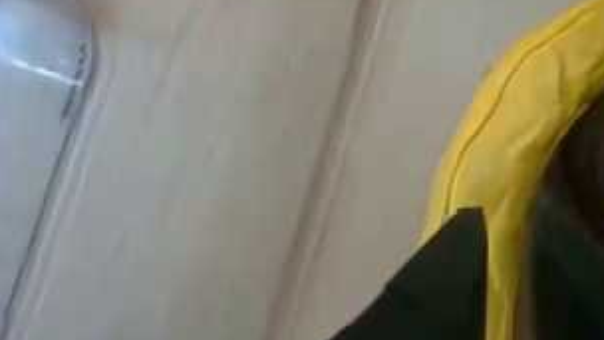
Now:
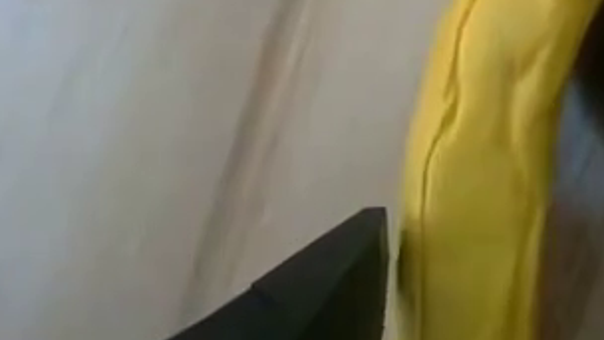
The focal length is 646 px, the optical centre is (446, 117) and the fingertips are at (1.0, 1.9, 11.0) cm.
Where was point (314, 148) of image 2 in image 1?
[353, 242]
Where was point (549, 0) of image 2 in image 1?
[512, 160]
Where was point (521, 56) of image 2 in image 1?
[493, 200]
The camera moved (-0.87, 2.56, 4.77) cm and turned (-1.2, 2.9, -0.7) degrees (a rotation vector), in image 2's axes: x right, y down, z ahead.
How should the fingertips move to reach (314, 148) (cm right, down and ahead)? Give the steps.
Match in image 1: (353, 242)
Lens distortion: small
With the camera's turn undone = (353, 242) rotated by (1.2, -2.9, 0.7) degrees = (318, 228)
Parallax in y = 228 - 148 = 80 px
Pixels from centre = 228 - 117 = 111 px
Depth = (focal length * move down - pixels from centre * move ahead) / parallax = (646 * 2.56 - 111 * 4.77) / 80 = (1653.76 - 529.47) / 80 = 1124.29 / 80 = 14.1 cm
Right of the camera = (x - centre x) * depth / focal length = (314 - 446) * 14.1 / 646 = -2.9 cm
Down from the camera = (y - centre y) * depth / focal length = (148 - 117) * 14.1 / 646 = 0.7 cm
From the fingertips = (right, down, depth) - fingertips = (-2.9, 0.7, 14.1) - (1.0, 1.9, 11.0) = (-3.9, -1.2, 3.1) cm
Between the fingers? no
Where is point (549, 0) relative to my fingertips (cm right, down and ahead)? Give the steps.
Match in image 1: (512, 160)
Lens distortion: small
With the camera's turn undone = (512, 160) rotated by (1.2, -2.9, 0.7) degrees = (479, 147)
Parallax in y = 147 - 0 = 147 px
Pixels from centre = 147 - 117 = 30 px
Depth = (focal length * move down - pixels from centre * move ahead) / parallax = (646 * 2.56 - 30 * 4.77) / 147 = (1653.76 - 143.1) / 147 = 1510.66 / 147 = 10.3 cm
Right of the camera = (x - centre x) * depth / focal length = (549 - 446) * 10.3 / 646 = 1.6 cm
Down from the camera = (y - centre y) * depth / focal length = (0 - 117) * 10.3 / 646 = -1.9 cm
From the fingertips = (right, down, depth) - fingertips = (1.6, -1.9, 10.3) - (1.0, 1.9, 11.0) = (0.6, -3.8, -0.7) cm
Between the fingers? no
